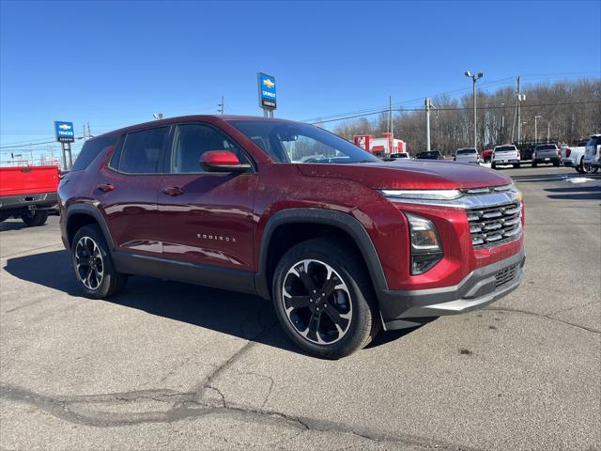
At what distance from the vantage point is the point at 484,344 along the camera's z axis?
3.46 metres

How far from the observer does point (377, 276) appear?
9.66 ft

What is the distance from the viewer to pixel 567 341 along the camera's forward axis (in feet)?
11.4

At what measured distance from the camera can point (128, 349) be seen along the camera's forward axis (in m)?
3.72

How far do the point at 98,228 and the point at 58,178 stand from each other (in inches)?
353

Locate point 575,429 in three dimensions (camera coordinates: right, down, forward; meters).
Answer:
(1.45, 1.08, 2.40)

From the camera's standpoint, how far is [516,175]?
87.2 feet

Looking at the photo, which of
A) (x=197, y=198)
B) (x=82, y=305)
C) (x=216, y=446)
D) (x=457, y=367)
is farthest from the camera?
(x=82, y=305)

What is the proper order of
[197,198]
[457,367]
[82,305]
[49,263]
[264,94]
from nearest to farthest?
[457,367]
[197,198]
[82,305]
[49,263]
[264,94]

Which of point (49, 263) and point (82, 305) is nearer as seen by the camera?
point (82, 305)

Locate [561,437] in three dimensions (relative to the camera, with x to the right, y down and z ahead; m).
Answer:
(1.35, 1.09, 2.35)

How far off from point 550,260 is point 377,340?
3.61m

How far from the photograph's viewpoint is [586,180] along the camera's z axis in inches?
712

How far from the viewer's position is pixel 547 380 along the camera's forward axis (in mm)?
2916

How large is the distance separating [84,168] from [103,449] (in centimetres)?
365

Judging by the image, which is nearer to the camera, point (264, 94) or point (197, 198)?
point (197, 198)

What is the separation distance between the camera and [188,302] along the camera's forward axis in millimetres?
4898

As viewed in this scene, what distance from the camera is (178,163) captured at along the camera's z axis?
4156 mm

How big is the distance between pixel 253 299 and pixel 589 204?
405 inches

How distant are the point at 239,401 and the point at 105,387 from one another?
0.98 metres

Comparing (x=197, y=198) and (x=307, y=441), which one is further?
(x=197, y=198)

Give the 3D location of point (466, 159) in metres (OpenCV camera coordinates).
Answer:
(13.60, -5.43, 37.31)

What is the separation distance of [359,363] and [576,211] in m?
9.34
